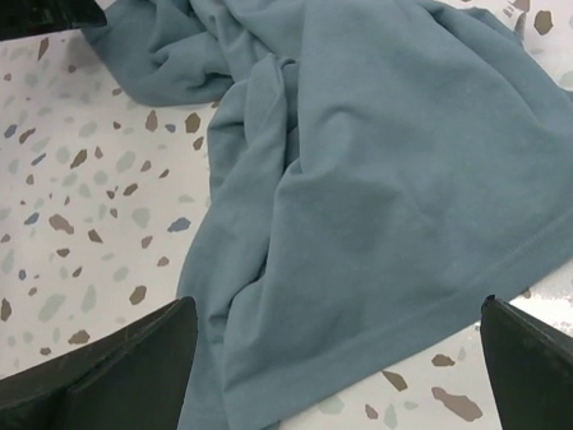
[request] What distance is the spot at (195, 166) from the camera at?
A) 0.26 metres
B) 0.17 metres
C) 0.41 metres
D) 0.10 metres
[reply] C
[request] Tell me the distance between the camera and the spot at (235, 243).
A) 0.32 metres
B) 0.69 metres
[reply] A
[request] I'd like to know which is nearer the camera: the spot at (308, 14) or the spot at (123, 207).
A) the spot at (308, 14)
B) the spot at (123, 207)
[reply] A
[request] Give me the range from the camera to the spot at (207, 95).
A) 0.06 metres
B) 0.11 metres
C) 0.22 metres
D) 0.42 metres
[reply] D
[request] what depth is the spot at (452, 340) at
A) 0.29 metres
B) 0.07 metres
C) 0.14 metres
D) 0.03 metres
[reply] A
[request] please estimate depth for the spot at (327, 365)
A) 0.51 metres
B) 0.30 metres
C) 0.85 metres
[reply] B
